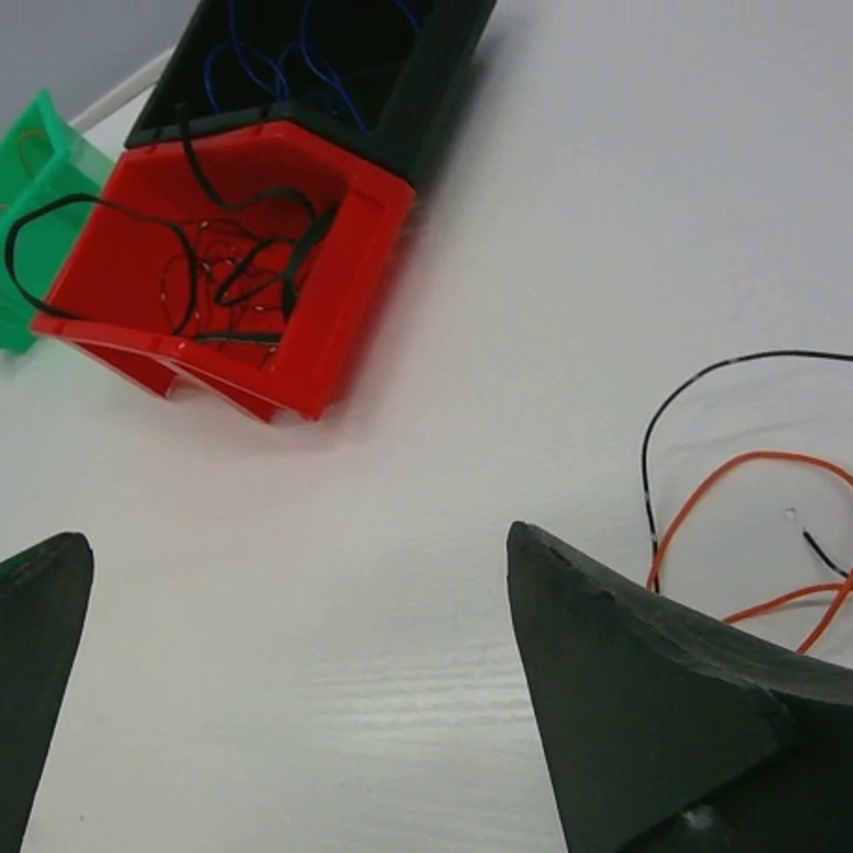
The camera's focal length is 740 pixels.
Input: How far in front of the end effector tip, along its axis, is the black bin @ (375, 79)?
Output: 34.7 centimeters
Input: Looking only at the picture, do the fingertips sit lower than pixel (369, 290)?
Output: yes
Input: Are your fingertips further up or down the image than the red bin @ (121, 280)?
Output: down
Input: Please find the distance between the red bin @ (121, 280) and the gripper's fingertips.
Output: 31.6 centimeters
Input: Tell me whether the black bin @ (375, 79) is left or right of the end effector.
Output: right
